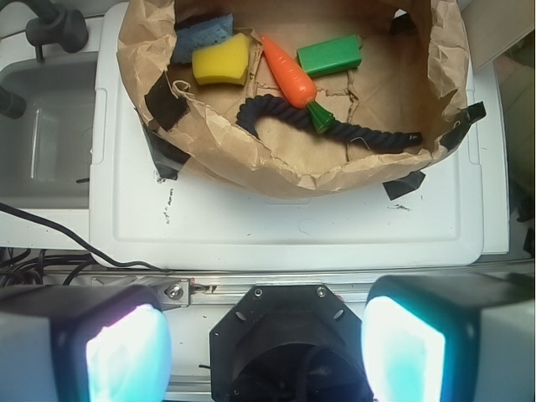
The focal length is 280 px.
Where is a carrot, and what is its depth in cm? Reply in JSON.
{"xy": [291, 73], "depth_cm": 26.6}
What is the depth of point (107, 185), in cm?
28.9
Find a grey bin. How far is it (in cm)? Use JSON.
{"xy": [42, 142], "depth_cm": 35.9}
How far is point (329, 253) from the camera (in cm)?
27.9
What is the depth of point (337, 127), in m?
0.266
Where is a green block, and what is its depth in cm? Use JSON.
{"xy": [331, 56], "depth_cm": 27.2}
